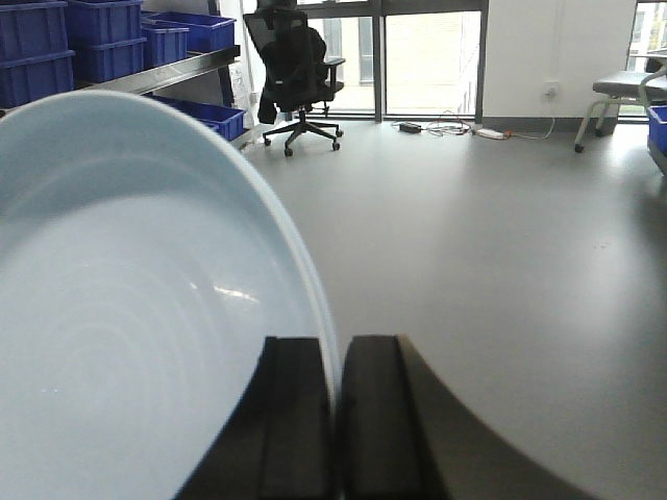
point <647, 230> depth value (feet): 7.6
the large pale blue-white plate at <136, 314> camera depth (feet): 0.5
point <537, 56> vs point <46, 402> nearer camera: point <46, 402>
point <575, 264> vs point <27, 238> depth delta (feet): 6.3
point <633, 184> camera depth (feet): 9.3
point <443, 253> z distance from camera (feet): 7.4
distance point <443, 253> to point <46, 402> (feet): 7.1
